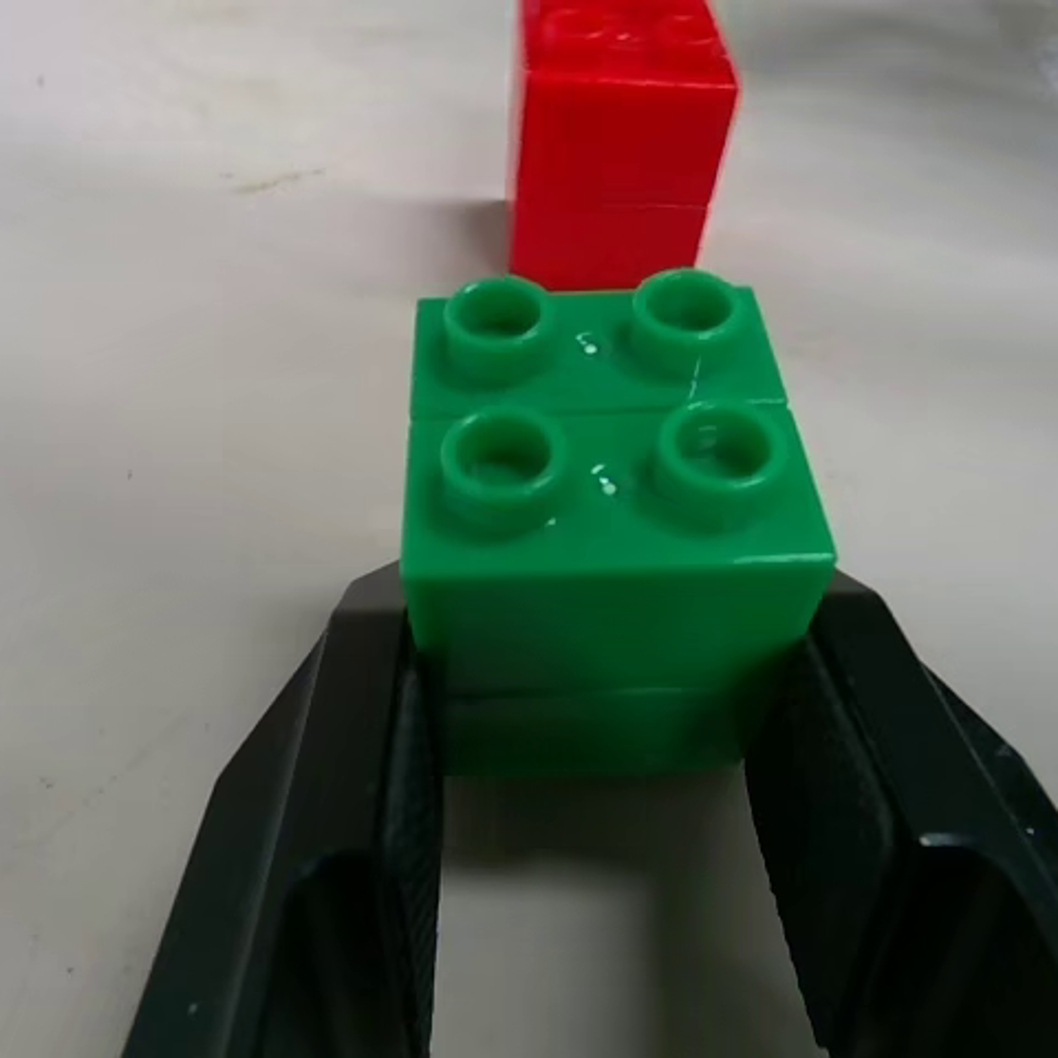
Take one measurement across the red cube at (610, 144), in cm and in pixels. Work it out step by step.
Physical size ≈ 2.9 cm
Opposite edges: (516, 141), (723, 148)
Size in pixels = √((723 - 516)² + (148 - 141)²) = 207 px
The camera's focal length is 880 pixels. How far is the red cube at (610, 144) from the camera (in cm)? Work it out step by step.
Distance from the camera = focal length × physical size / size in pixels = 880 × 2.9 / 207 = 12.3 cm
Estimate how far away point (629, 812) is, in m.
0.08
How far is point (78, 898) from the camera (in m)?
0.08
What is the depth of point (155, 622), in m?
0.10
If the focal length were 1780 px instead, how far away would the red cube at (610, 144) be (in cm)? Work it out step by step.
Distance from the camera = focal length × physical size / size in pixels = 1780 × 2.9 / 207 = 24.9 cm
